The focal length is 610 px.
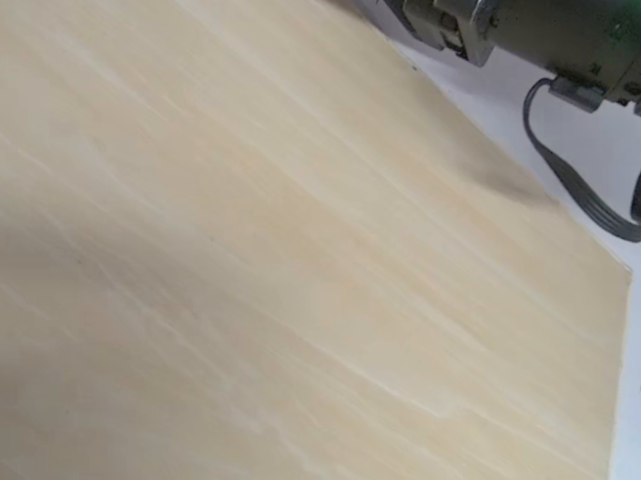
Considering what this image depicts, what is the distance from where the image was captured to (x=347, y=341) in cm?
23.5

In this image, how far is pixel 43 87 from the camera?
182mm

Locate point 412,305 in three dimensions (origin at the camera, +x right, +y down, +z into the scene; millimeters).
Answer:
(35, 25, 262)

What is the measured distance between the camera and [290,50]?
255mm

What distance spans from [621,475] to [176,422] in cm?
24.0

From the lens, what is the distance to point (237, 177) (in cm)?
22.1

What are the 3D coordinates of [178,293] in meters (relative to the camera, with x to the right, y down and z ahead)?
(-0.047, 0.016, 0.195)

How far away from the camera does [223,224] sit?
213mm

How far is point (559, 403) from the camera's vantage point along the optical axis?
307 millimetres

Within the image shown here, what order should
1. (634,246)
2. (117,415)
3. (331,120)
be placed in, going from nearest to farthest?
(117,415)
(331,120)
(634,246)

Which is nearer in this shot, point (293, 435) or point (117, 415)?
point (117, 415)

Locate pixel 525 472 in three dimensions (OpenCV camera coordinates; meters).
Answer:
(0.084, 0.093, 0.280)

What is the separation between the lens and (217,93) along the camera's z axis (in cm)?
22.5

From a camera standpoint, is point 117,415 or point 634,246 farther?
point 634,246

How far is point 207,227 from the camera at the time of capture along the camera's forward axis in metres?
0.208

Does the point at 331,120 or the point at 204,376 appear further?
the point at 331,120

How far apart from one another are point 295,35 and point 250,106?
4.4cm

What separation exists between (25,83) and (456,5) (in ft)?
0.452

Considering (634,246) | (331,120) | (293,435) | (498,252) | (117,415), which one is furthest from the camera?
(634,246)

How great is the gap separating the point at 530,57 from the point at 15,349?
0.198 metres

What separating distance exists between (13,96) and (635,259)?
13.90 inches

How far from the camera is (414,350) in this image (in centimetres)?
25.6

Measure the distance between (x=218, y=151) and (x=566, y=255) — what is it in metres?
0.208
